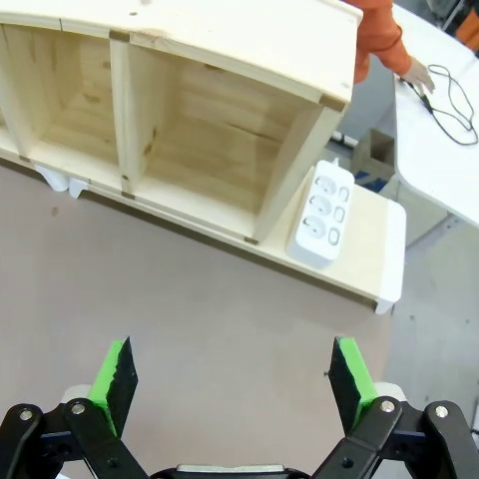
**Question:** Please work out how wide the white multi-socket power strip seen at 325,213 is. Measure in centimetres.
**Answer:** Around 7.4 centimetres

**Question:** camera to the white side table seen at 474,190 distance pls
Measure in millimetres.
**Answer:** Around 801 millimetres

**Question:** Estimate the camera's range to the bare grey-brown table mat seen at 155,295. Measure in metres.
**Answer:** Around 0.518 metres

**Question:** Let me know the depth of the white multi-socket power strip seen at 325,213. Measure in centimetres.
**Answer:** Around 52.9 centimetres

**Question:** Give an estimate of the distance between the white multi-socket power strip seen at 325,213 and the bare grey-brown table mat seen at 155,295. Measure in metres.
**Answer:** Around 0.281 metres

